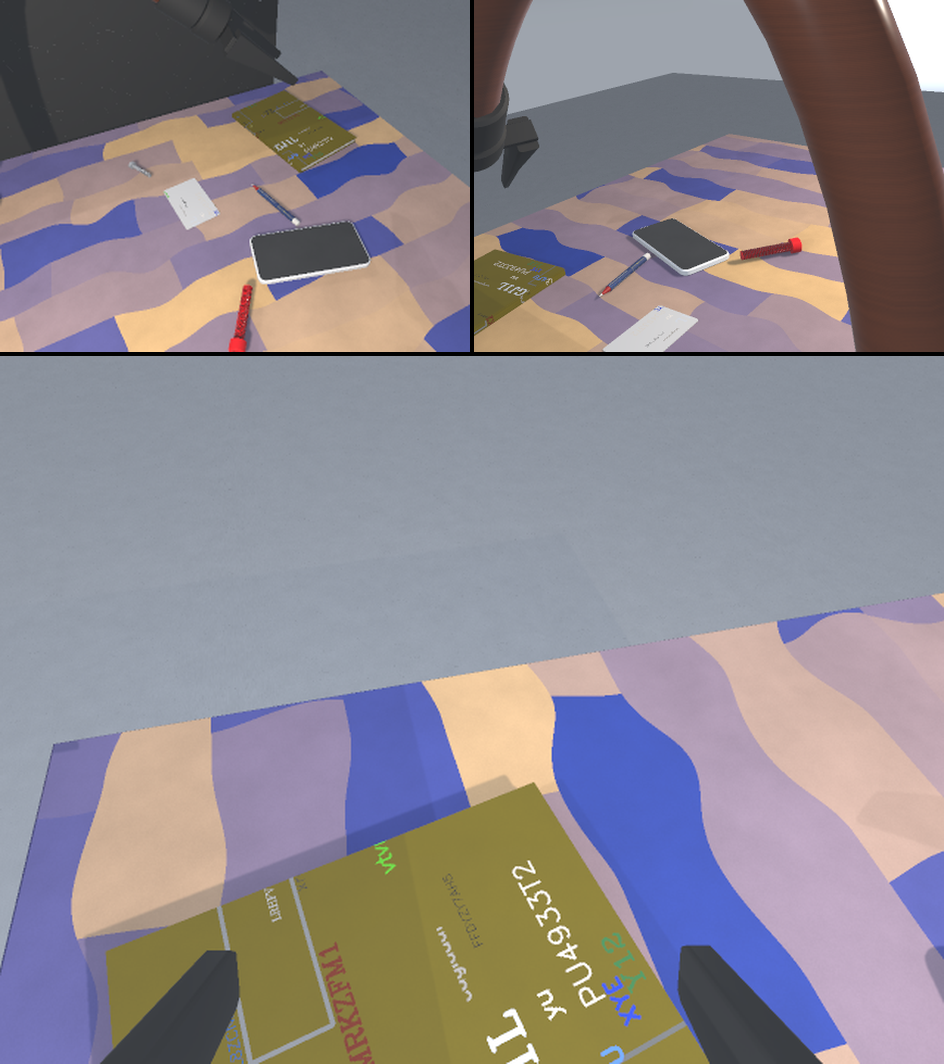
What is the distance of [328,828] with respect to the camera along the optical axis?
0.897ft

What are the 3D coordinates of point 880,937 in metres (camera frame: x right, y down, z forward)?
(0.170, 0.095, 0.248)

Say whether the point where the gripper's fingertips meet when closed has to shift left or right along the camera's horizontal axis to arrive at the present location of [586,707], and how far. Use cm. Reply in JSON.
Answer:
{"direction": "right", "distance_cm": 6.5}

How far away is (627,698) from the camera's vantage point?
1.083ft

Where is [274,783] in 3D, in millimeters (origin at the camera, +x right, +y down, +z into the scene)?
(-96, 35, 289)

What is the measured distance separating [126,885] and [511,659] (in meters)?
1.236

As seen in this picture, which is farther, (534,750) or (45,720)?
(45,720)

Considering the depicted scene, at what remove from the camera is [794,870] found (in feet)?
0.873

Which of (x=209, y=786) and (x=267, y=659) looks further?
(x=267, y=659)

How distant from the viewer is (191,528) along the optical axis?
176.4 centimetres

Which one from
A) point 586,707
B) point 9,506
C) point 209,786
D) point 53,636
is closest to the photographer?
point 209,786

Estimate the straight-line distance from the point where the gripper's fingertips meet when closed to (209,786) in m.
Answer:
0.220

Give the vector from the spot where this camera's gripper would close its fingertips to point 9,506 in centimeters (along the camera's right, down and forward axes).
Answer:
(-141.5, -67.3, 171.3)

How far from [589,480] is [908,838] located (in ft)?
6.318

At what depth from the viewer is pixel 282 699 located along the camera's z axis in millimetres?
1349

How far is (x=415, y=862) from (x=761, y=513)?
6.617 feet

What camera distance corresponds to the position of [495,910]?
242mm

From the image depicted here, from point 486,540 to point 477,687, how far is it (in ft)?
4.963

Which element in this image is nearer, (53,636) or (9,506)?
(53,636)

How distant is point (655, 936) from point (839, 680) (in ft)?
0.661

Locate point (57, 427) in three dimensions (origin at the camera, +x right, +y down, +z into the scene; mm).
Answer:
(-1497, -1022, 2148)

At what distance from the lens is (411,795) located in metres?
0.286

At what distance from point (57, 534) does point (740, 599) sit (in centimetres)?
195.3

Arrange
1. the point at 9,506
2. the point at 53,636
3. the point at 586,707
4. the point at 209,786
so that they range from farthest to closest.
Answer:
the point at 9,506, the point at 53,636, the point at 586,707, the point at 209,786

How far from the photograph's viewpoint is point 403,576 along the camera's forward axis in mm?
1646

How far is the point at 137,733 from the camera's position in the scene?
305mm
